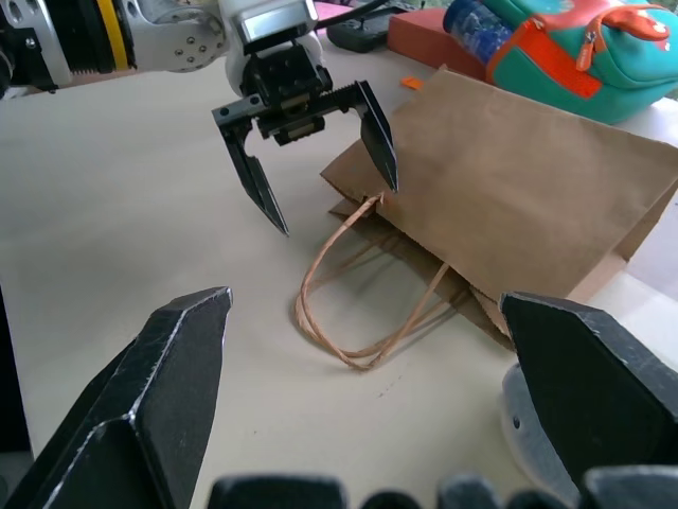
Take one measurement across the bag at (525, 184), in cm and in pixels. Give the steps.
Actual span: about 21.5 cm
Opposite edges: (416, 92), (622, 267)
Span in pixels = sqrt((622 - 416)^2 + (267 - 92)^2) = 270 px
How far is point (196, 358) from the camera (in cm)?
7.9
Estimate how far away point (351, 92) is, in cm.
28.0
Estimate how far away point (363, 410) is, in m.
0.236
